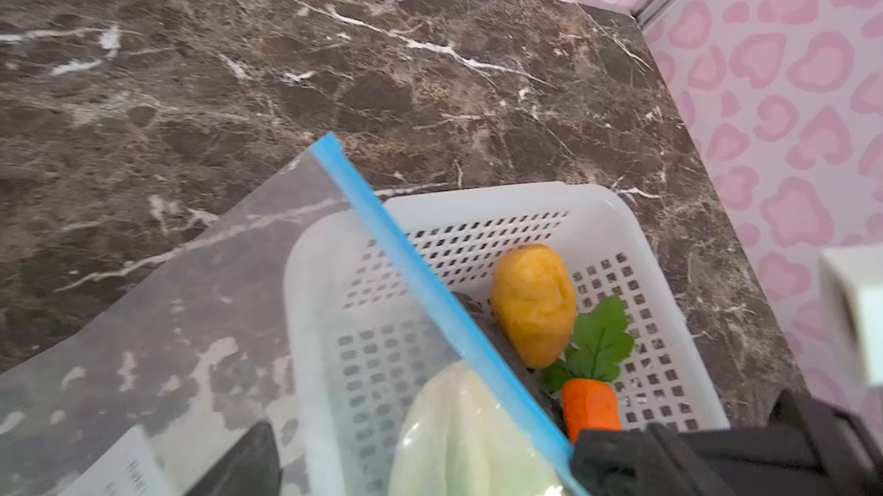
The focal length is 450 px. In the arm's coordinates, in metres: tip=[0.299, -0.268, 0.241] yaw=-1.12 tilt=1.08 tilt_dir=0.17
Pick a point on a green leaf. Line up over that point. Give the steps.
Green leaf: pixel (597, 343)
Spot straight below the gripper: (310, 472)
Error right in the picture ≈ 0.217 m
Error up in the picture ≈ 0.082 m
Picture right, in the arm's axes = (cos(yaw), sin(yaw)) = (cos(-1.12), sin(-1.12)) = (0.436, -0.900)
Picture up, in the arm's axes = (-sin(yaw), cos(yaw)) = (0.900, 0.436)
Move = error right × picture right + error up × picture up = 0.217 × (0.436, -0.900) + 0.082 × (0.900, 0.436) = (0.168, -0.160) m
New position = tip + move = (0.299, -0.268) + (0.168, -0.160) = (0.467, -0.428) m
Length of the move = √(0.168² + (-0.160)²) = 0.232 m
Already lined up (within 0.02 m)? 0.232 ≥ 0.02, so no
